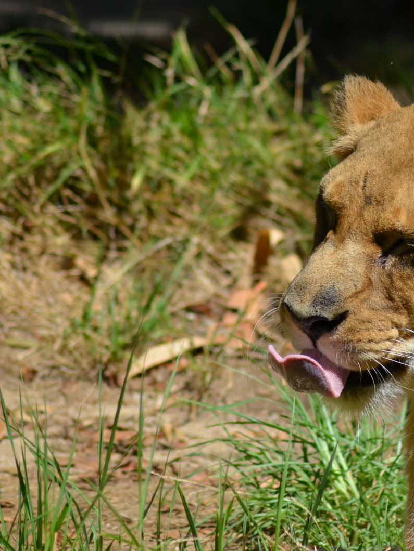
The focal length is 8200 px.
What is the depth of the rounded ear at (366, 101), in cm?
742.0
